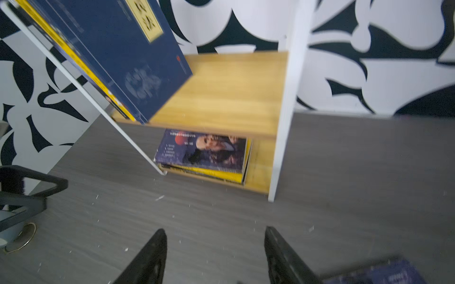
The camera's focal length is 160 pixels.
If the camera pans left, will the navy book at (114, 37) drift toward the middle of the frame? Yes.
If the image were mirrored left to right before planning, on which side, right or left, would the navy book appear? Right.
